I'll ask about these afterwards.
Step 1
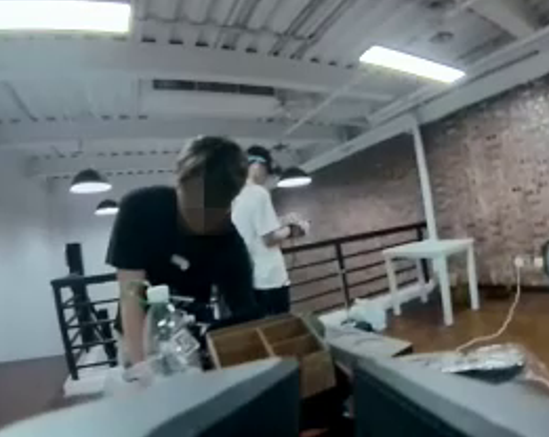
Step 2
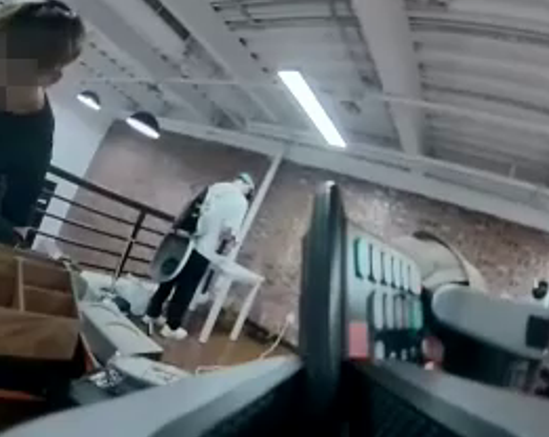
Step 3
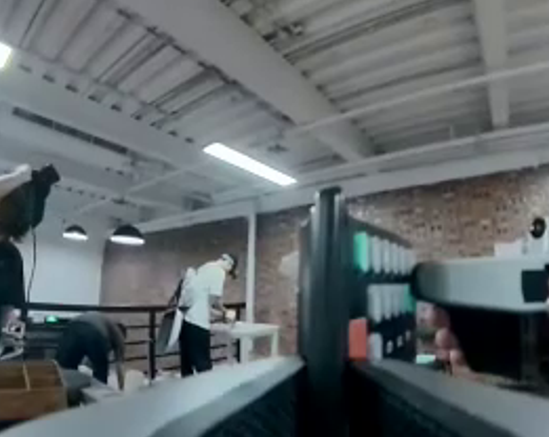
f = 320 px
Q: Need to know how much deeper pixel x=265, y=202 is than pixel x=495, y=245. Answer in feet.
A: 6.4
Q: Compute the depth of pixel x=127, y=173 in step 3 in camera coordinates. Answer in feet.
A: 16.3
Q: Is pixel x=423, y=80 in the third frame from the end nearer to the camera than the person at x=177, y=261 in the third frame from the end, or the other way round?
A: person at x=177, y=261 in the third frame from the end
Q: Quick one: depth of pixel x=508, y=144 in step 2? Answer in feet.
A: 8.7
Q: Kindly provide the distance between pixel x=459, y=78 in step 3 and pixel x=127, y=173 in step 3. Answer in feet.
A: 15.8
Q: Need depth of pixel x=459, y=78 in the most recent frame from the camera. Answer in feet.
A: 7.9
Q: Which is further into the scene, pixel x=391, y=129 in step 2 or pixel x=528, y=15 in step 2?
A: pixel x=391, y=129 in step 2
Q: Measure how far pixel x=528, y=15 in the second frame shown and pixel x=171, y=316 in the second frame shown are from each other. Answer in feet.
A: 11.5
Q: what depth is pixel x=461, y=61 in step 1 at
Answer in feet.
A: 10.9
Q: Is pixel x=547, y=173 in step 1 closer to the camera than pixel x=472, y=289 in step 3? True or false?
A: false
